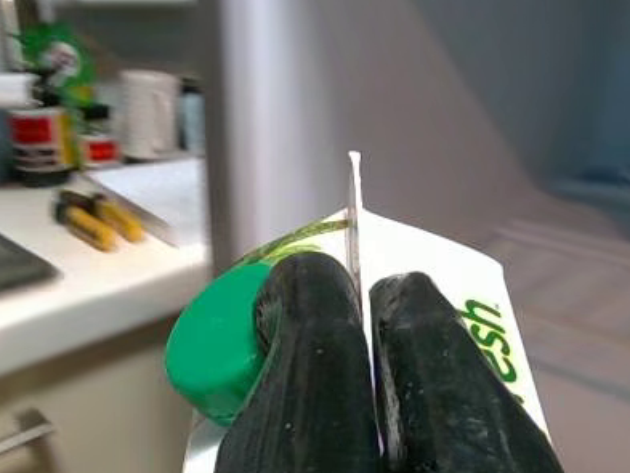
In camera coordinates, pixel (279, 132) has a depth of 27.3 cm.
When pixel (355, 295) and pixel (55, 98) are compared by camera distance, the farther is pixel (55, 98).
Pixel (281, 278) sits 9.5 cm from the camera.
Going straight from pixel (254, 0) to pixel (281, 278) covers 18.9 cm.
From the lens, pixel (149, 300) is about 49.2 cm away.
